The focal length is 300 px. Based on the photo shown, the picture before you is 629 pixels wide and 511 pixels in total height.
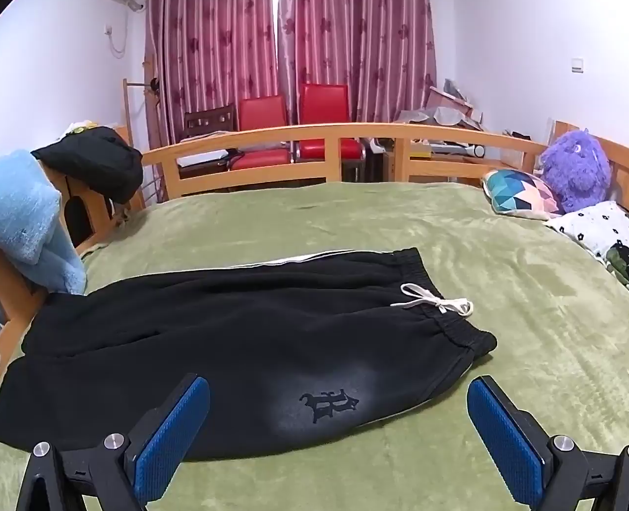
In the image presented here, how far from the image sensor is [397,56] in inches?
81.96

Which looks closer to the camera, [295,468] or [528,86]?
[295,468]

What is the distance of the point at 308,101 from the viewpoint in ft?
6.841

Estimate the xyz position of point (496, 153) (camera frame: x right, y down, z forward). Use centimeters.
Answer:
(120.7, -73.1, 171.6)

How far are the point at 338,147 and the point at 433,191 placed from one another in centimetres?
40.0

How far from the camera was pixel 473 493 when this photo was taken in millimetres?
225

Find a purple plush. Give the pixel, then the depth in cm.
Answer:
(577, 166), 85.8 cm

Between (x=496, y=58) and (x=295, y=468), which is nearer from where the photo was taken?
(x=295, y=468)

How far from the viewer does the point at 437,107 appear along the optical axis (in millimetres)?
1892

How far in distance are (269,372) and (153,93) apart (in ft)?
8.800

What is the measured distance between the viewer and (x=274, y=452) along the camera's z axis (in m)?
0.305

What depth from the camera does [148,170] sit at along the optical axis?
2.267m

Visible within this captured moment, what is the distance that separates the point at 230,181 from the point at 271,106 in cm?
127.0

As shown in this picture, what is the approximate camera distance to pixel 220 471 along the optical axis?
28.0 cm

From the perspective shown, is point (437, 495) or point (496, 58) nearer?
point (437, 495)

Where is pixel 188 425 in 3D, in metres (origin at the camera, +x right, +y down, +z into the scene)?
(-0.045, 0.056, 0.086)

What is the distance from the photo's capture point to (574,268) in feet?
2.017

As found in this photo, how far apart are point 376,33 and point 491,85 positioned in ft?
3.291

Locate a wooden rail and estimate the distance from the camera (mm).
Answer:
[333,137], 1098 mm

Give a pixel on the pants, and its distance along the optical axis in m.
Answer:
[245, 348], 0.431 m

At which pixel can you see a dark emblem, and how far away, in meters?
(328,404), 0.348 meters

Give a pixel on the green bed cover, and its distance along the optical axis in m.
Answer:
[505, 260], 0.657 m
